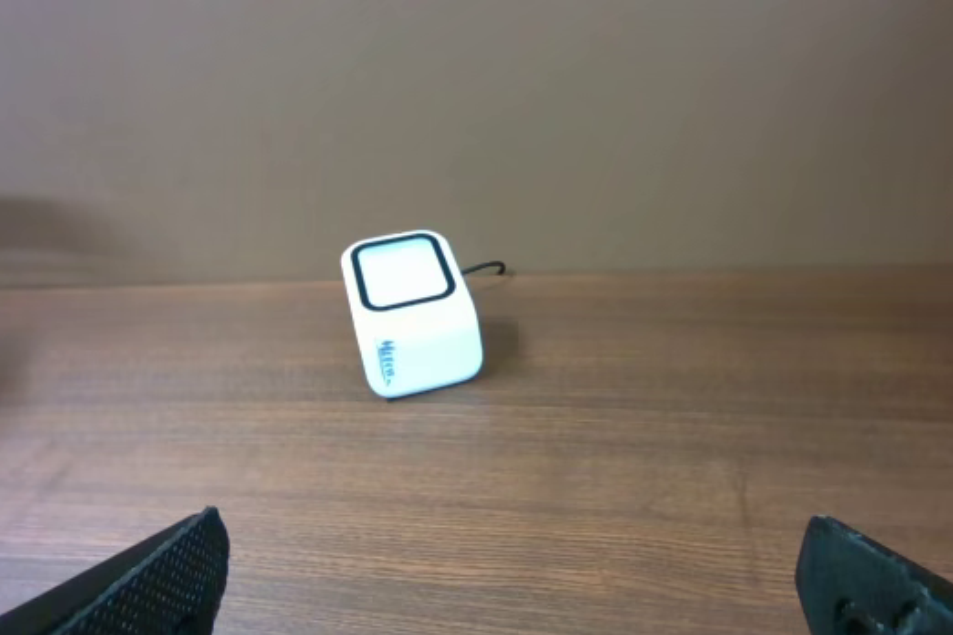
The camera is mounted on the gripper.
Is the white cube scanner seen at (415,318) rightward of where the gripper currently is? no
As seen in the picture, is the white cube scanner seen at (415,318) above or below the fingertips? above
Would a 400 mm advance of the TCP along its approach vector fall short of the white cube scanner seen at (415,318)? no
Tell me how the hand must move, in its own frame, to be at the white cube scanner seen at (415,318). left: 73 mm, down: 102 mm and forward: 321 mm
